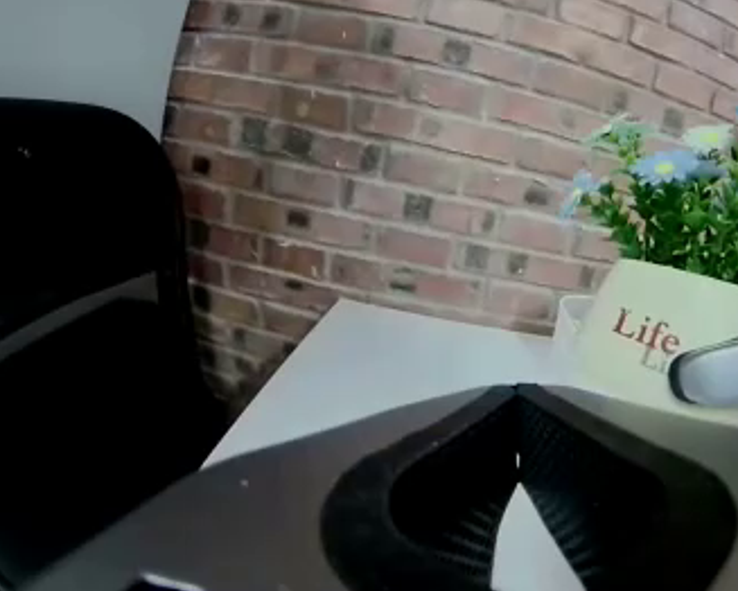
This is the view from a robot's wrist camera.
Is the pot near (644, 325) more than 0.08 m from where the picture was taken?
Yes.
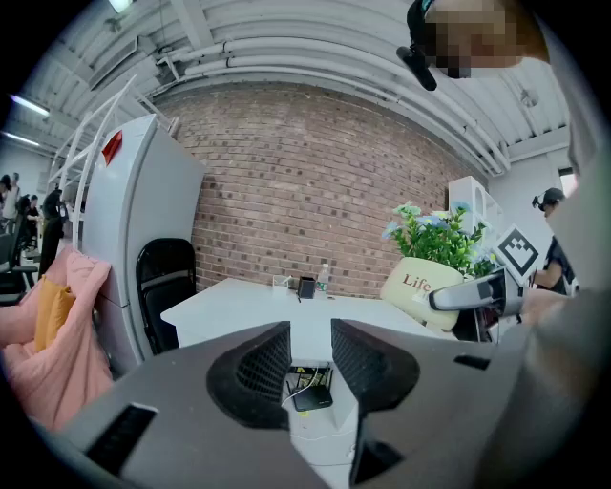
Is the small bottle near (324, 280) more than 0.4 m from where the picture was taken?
Yes.
